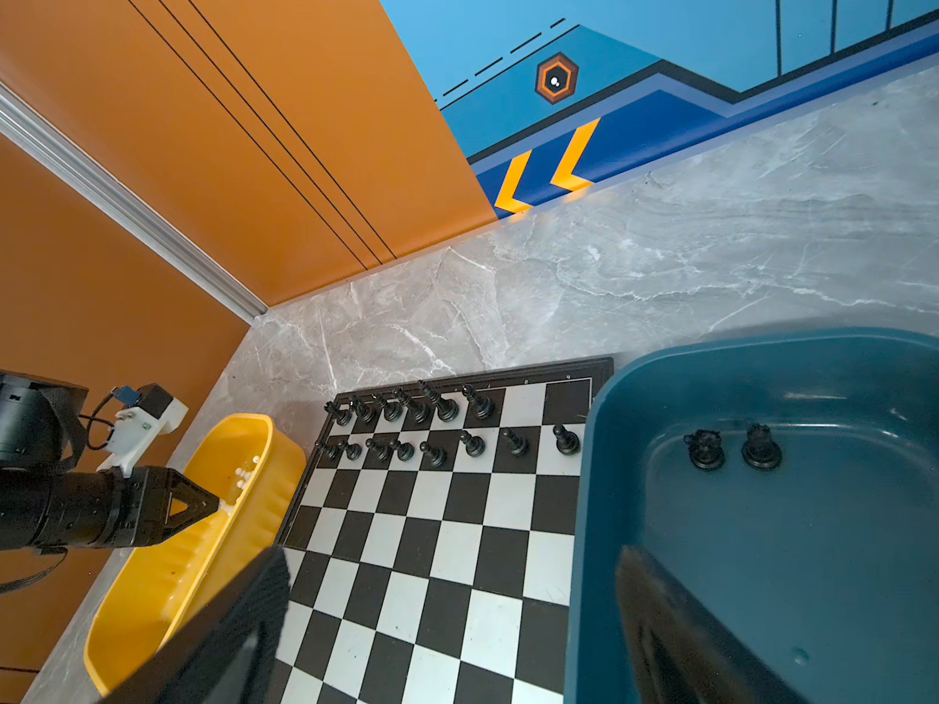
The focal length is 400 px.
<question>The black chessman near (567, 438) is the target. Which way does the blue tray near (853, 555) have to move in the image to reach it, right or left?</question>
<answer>Left</answer>
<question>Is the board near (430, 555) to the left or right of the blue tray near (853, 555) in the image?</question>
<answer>Left</answer>
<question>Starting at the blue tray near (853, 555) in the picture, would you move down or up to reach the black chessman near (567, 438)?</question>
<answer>Up</answer>
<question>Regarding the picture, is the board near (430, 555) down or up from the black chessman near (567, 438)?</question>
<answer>Down</answer>
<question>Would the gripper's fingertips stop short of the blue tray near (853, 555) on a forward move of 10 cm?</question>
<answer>No</answer>
